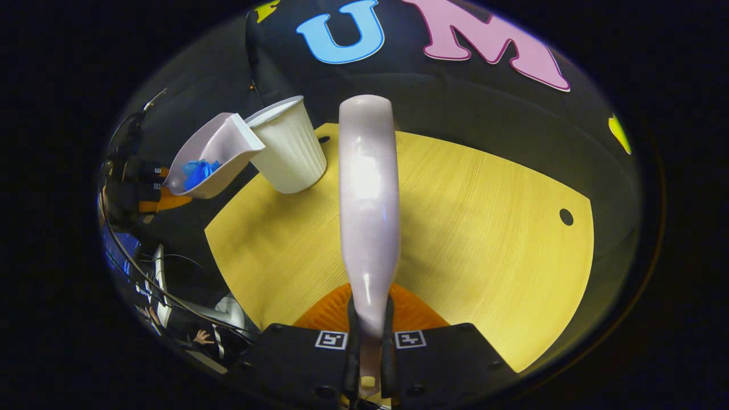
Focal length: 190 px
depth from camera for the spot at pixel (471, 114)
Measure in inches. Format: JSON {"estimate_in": 12.0}
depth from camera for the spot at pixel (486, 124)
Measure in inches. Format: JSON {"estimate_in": 12.0}
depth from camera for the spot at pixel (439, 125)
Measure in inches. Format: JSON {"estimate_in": 15.5}
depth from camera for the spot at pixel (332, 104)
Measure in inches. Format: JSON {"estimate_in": 20.0}
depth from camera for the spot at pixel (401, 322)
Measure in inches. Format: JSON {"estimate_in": 3.3}
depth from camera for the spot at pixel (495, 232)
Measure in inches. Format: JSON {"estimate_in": 10.5}
